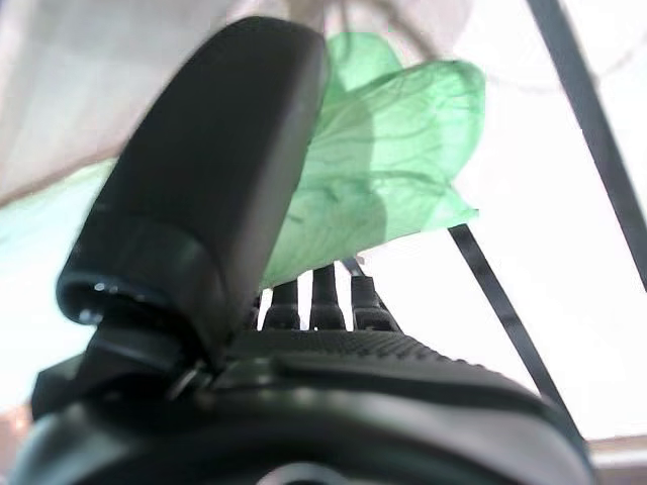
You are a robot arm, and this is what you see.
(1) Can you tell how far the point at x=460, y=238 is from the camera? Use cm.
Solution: 18.2 cm.
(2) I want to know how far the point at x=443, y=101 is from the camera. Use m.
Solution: 0.152 m.
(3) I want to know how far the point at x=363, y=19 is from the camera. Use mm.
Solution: 144 mm.
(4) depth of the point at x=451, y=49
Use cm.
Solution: 14.5 cm.
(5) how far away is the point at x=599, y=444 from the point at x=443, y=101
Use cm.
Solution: 26.1 cm.
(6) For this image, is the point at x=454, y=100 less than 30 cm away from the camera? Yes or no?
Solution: Yes.
